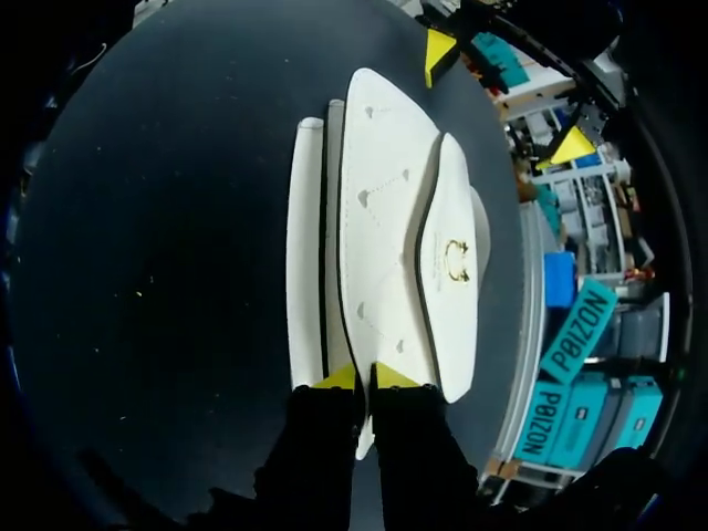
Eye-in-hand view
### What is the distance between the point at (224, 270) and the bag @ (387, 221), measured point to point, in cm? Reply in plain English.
Between the point at (224, 270) and the bag @ (387, 221), the distance is 8.7 centimetres.

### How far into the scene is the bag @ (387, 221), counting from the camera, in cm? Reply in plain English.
The camera sees the bag @ (387, 221) at a depth of 11.1 centimetres.

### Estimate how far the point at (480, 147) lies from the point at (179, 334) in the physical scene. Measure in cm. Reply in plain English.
From the point at (179, 334) to the point at (480, 147) it is 44.4 centimetres.

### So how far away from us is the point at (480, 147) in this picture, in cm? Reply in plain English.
The point at (480, 147) appears at a camera distance of 32.1 centimetres.

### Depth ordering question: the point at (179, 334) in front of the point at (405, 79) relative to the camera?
yes

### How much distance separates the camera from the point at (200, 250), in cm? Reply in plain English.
Along the camera's viewing axis, the point at (200, 250) is 9.8 centimetres out.

